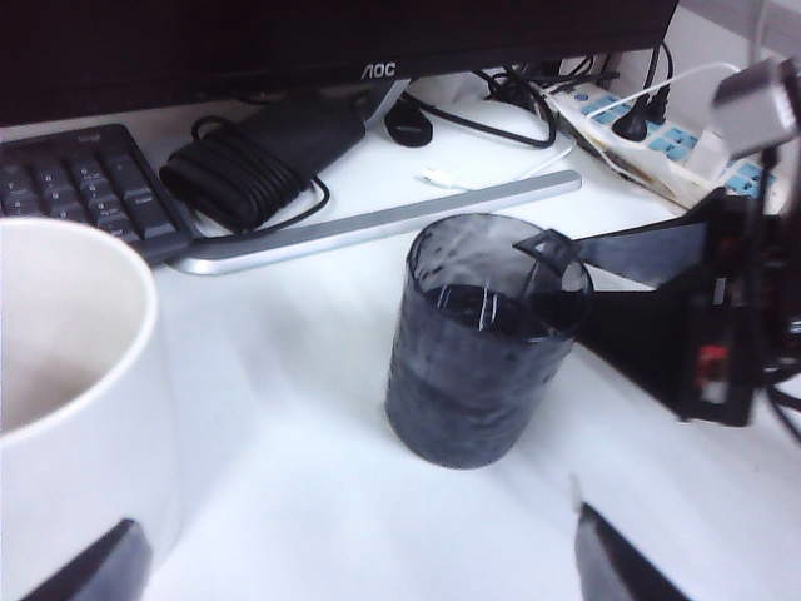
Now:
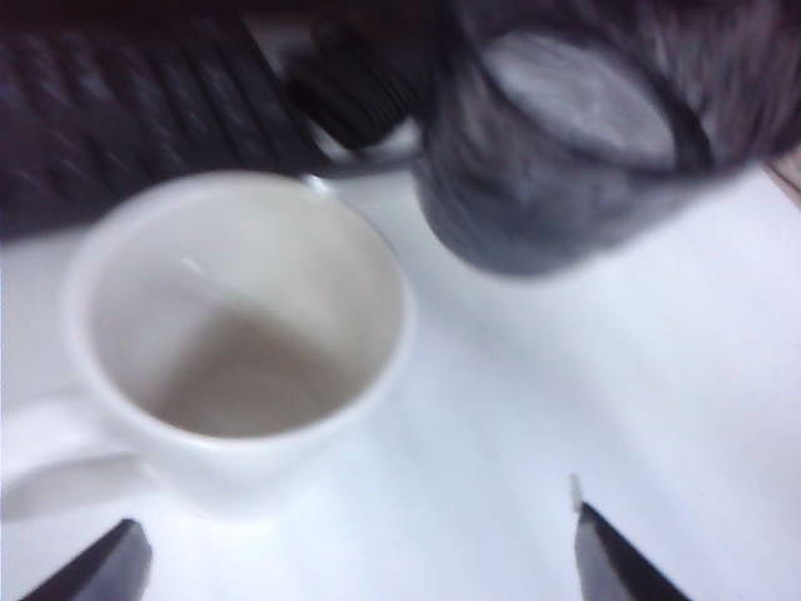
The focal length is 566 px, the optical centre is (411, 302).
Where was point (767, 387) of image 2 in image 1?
hidden
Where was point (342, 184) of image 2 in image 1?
[220, 262]
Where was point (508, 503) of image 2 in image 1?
[388, 568]
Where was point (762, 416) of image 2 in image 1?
[682, 445]
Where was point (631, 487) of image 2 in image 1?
[533, 536]
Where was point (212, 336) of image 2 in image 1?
[27, 408]
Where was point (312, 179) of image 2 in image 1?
[186, 260]
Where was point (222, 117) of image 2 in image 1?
[91, 211]
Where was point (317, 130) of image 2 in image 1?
[199, 217]
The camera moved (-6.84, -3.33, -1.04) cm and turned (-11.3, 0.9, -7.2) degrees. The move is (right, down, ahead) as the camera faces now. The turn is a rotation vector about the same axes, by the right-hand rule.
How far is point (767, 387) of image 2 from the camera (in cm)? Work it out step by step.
In image 1: hidden, so can't triangulate
Depth by eye ~ 33.9 cm
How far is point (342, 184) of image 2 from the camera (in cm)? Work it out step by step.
In image 1: (220, 262)
Lens distortion: small
With the camera's turn undone = (220, 262) rotated by (11.3, -0.9, 7.2) degrees = (216, 121)
Disparity in x = 216 - 342 = -126 px
Pixels from centre = 216 - 411 = -195 px
Depth = (focal length * move right - pixels from centre * move ahead) / disparity = (566 * (-6.84) - (-195) * (-1.04)) / (-126) = (-3871.44 - 202.8) / (-126) = -4074.24 / (-126) = 32.3 cm
